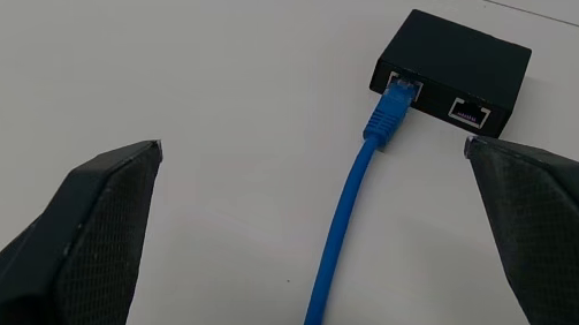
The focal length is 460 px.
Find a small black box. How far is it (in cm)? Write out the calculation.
Location: (466, 72)
Edge pixels: (385, 50), (516, 95)
Size in the image = √((516 - 385)² + (95 - 50)²) = 139 px
Real size ≈ 5.2 cm
Depth = focal length · real size / size in the image = 460 · 5.2 / 139 = 17.2 cm
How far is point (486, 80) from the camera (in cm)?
17.6
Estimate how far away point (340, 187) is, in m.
0.157
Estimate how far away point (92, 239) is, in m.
0.066
